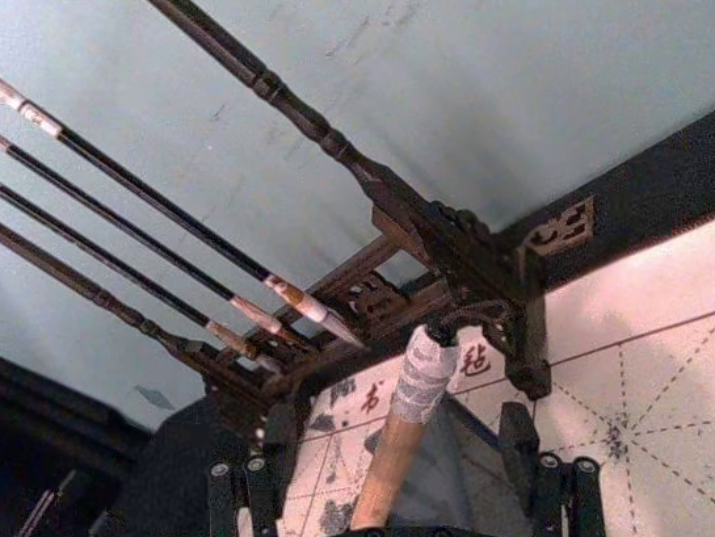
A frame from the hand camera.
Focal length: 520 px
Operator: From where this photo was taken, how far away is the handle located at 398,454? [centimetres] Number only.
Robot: 16.4
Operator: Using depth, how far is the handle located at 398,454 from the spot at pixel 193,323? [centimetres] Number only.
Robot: 52.2
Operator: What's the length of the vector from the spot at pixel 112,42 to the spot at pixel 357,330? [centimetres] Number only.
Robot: 27.2
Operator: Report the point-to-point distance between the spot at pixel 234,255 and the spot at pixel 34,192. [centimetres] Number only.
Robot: 34.0
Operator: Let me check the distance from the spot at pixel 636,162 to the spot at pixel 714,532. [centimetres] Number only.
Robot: 22.2
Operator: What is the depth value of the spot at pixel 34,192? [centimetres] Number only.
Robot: 52.4
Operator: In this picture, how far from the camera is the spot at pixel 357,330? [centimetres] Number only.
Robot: 34.1
